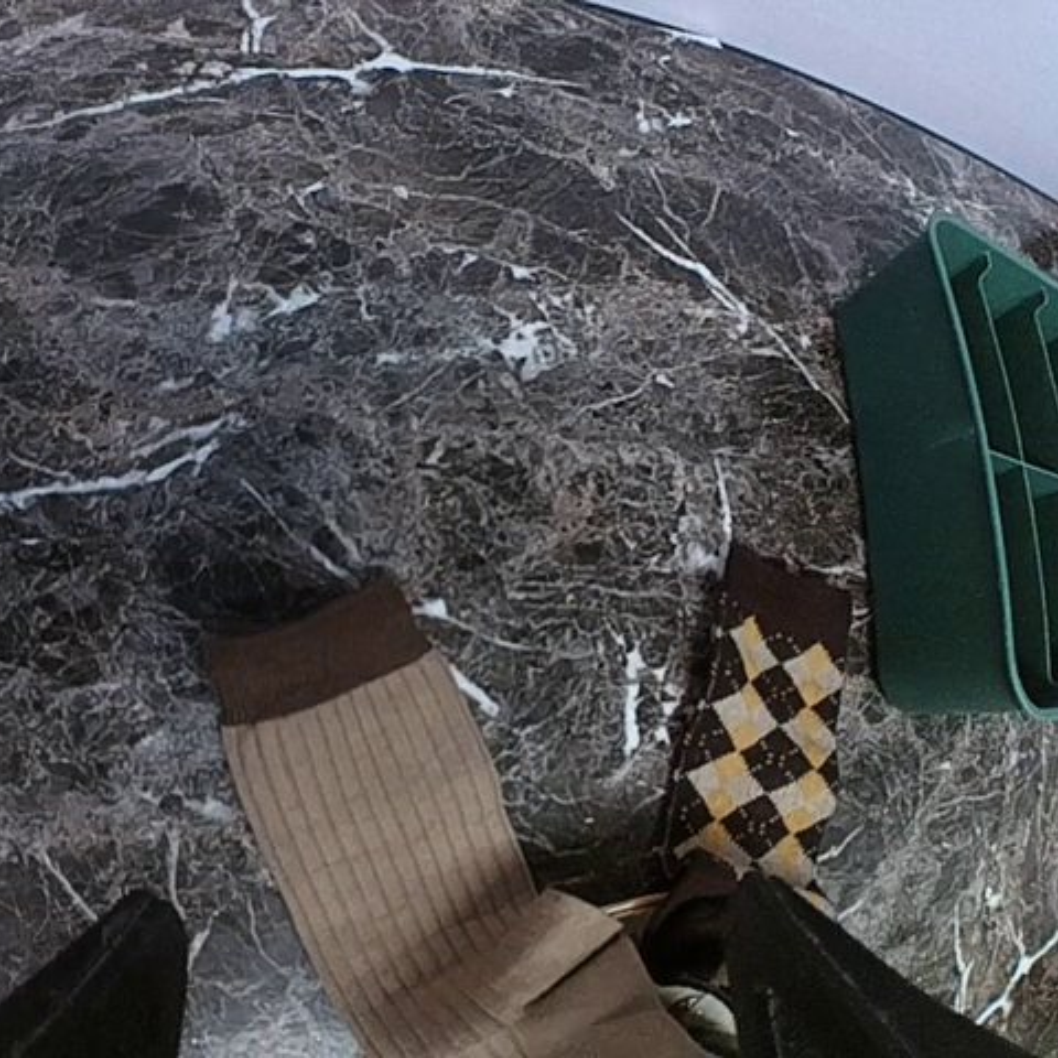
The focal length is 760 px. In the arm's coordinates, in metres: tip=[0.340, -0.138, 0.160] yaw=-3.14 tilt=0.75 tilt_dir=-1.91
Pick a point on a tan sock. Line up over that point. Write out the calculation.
Tan sock: at (353, 739)
Spot straight below the gripper: (312, 823)
Offset right in the picture ≈ 0.013 m
Offset up in the picture ≈ 0.027 m
Picture right, in the arm's axes = (cos(yaw), sin(yaw)) = (cos(-3.14), sin(-3.14)) = (-1.000, -0.002)
Picture up, in the arm's axes = (-sin(yaw), cos(yaw)) = (0.002, -1.000)
Move = offset right × picture right + offset up × picture up = 0.013 × (-1.000, -0.002) + 0.027 × (0.002, -1.000) = (-0.013, -0.027) m
Goal = tip + move = (0.340, -0.138) + (-0.013, -0.027) = (0.327, -0.165) m
Distance to move = √((-0.013)² + (-0.027)²) = 0.030 m
Lined up before the move (within 0.02 m)? 0.030 ≥ 0.02, so no
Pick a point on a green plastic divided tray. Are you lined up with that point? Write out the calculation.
Green plastic divided tray: at (1010, 408)
Spot straight below the gripper: (312, 823)
Offset right in the picture ≈ 0.307 m
Offset up in the picture ≈ 0.158 m
Picture right, in the arm's axes = (cos(yaw), sin(yaw)) = (cos(-3.14), sin(-3.14)) = (-1.000, -0.002)
Picture up, in the arm's axes = (-sin(yaw), cos(yaw)) = (0.002, -1.000)
Move = offset right × picture right + offset up × picture up = 0.307 × (-1.000, -0.002) + 0.158 × (0.002, -1.000) = (-0.307, -0.159) m
Goal = tip + move = (0.340, -0.138) + (-0.307, -0.159) = (0.033, -0.297) m
Distance to move = √((-0.307)² + (-0.159)²) = 0.346 m
Lined up (within 0.02 m)? 0.346 ≥ 0.02, so no
